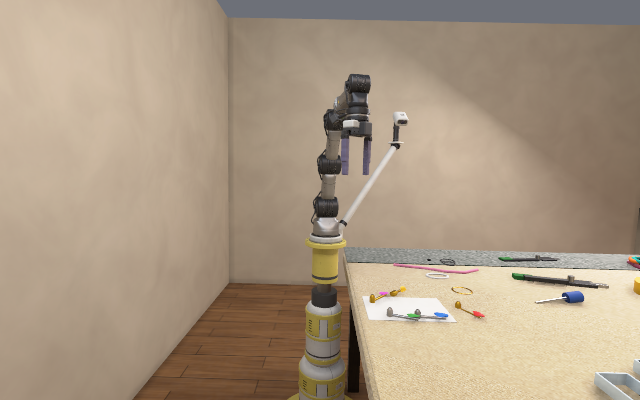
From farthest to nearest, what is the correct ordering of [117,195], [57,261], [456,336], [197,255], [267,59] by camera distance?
1. [267,59]
2. [197,255]
3. [117,195]
4. [57,261]
5. [456,336]

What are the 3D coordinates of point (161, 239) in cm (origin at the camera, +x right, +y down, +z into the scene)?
(-92.2, 23.0, 188.0)

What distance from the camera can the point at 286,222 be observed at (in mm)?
3198

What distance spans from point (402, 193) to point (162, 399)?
2.45m

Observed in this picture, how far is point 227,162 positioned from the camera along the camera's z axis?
10.233 feet

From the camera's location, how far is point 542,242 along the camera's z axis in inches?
125.27

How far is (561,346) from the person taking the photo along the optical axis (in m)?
0.86

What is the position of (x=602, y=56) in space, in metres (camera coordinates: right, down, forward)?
(2.620, -1.331, 2.997)

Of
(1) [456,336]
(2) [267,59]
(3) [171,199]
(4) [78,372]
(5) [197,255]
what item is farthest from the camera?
(2) [267,59]

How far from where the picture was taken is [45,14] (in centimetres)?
107.1

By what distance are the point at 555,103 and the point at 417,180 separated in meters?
1.47

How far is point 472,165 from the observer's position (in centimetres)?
311.5

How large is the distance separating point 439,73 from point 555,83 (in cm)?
108.9

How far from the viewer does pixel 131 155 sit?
1568 mm

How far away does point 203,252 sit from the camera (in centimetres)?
255.0

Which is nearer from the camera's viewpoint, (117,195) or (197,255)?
(117,195)

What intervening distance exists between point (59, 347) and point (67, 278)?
243 mm

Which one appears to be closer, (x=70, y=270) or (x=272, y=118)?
(x=70, y=270)

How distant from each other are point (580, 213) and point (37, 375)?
4.07 m

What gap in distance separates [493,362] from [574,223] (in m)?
3.15

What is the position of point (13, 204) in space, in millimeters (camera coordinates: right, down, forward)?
(-927, 14, 978)

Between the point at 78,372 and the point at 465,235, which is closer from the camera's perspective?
the point at 78,372

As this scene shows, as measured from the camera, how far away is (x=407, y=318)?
0.99 m
